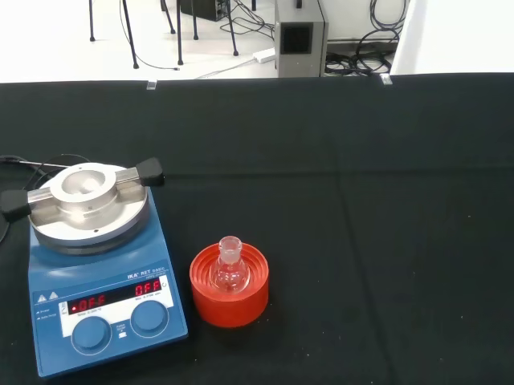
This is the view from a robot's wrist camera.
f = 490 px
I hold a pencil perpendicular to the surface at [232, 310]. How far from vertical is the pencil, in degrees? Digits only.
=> 89
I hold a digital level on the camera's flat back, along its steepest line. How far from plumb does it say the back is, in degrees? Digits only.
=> 40
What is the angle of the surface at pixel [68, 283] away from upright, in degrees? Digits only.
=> 75
